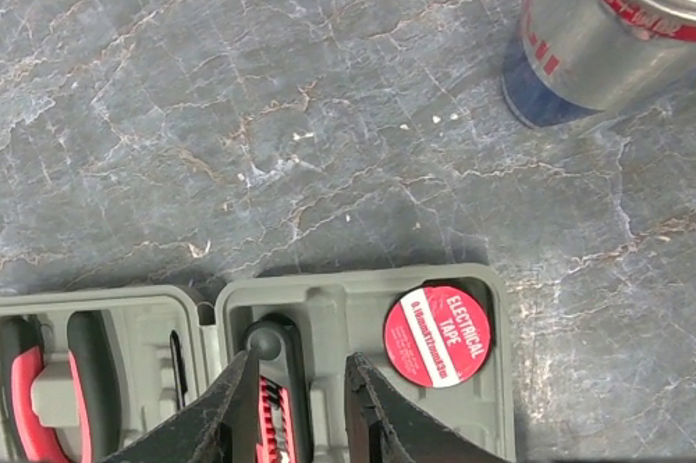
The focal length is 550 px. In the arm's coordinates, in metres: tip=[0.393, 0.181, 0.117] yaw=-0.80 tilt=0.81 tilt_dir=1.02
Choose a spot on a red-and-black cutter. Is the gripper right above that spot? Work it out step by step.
Red-and-black cutter: at (21, 348)
Spot straight below the gripper: (355, 318)
Offset right in the picture ~ -0.163 m
Offset up in the picture ~ -0.016 m
Picture right, in the arm's axes = (cos(yaw), sin(yaw)) = (cos(-0.80), sin(-0.80)) = (0.697, -0.717)
Picture up, in the arm's axes = (-sin(yaw), cos(yaw)) = (0.717, 0.697)
Move = offset right * picture right + offset up * picture up = -0.163 * (0.697, -0.717) + (-0.016) * (0.717, 0.697) = (-0.125, 0.106) m
New position = tip + move = (0.393, 0.181) + (-0.125, 0.106) = (0.268, 0.287) m
Distance to move = sqrt((-0.125)**2 + 0.106**2) = 0.164 m
Lined up (within 0.02 m)? 0.164 >= 0.02, so no
